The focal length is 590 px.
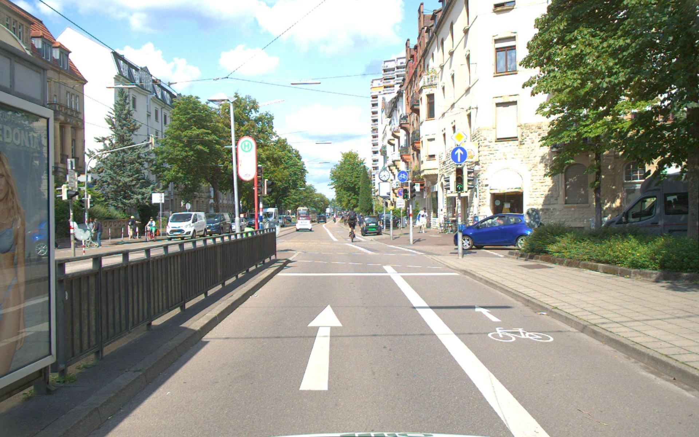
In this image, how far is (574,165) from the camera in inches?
1221

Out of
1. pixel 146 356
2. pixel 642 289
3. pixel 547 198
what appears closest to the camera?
pixel 146 356

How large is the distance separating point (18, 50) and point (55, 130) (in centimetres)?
63

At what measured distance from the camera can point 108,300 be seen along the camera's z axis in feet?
18.7

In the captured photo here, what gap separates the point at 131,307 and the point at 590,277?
9480 mm

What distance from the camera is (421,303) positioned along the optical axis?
10.2m

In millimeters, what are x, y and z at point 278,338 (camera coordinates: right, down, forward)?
(-931, 1431, 7130)

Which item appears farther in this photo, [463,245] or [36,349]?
[463,245]

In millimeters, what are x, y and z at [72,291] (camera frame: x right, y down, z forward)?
(-2379, 615, 4943)

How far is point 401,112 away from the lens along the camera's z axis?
7489 cm

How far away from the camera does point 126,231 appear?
49.3 m

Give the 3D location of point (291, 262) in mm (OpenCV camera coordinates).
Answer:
(-2056, 1437, 18851)

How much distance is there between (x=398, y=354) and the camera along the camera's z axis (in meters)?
6.34

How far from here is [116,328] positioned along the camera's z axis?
586 centimetres

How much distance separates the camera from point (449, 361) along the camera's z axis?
6.13m

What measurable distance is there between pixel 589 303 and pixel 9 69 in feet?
27.7

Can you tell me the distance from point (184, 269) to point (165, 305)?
96 cm

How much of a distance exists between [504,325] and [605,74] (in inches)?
287

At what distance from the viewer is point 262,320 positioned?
836cm

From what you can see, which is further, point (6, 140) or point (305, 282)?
point (305, 282)

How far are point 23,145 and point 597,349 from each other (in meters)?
6.05

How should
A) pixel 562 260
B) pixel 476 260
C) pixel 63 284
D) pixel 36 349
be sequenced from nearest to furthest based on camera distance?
pixel 36 349, pixel 63 284, pixel 562 260, pixel 476 260

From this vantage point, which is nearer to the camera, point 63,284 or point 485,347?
point 63,284
